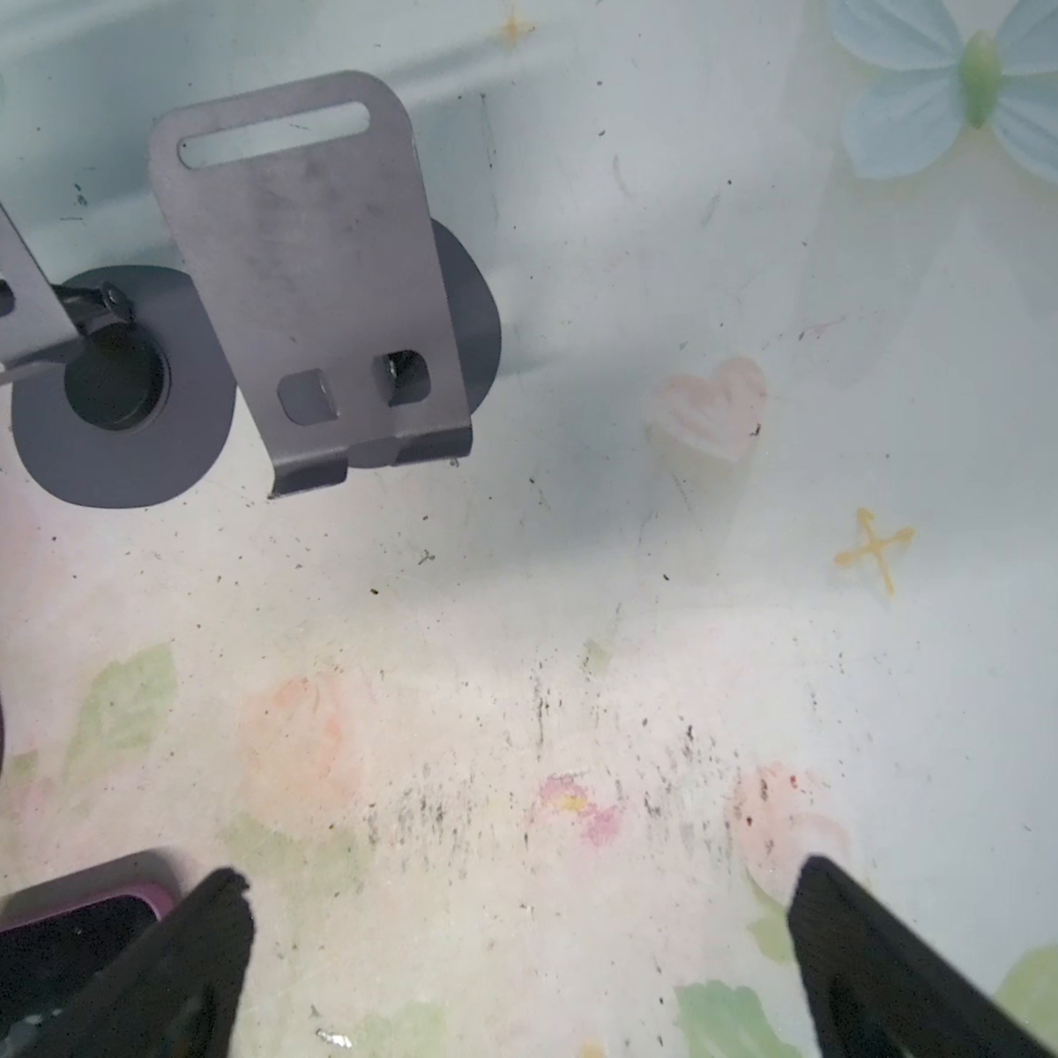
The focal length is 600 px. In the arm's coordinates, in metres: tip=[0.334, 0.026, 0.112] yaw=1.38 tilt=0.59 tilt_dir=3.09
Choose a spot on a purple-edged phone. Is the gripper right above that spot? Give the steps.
Purple-edged phone: at (24, 967)
Going straight down, the gripper lands at: (534, 755)
Gap right in the picture ≈ -0.163 m
Gap up in the picture ≈ -0.060 m
Picture right, in the arm's axes = (cos(yaw), sin(yaw)) = (cos(1.38), sin(1.38)) = (0.190, 0.982)
Picture up, in the arm's axes = (-sin(yaw), cos(yaw)) = (-0.982, 0.190)
Move = gap right * picture right + gap up * picture up = -0.163 * (0.190, 0.982) + (-0.060) * (-0.982, 0.190) = (0.028, -0.171) m
New position = tip + move = (0.334, 0.026) + (0.028, -0.171) = (0.362, -0.145) m
Length of the move = sqrt(0.028^2 + (-0.171)^2) = 0.173 m
Lined up (within 0.02 m)? 0.173 >= 0.02, so no
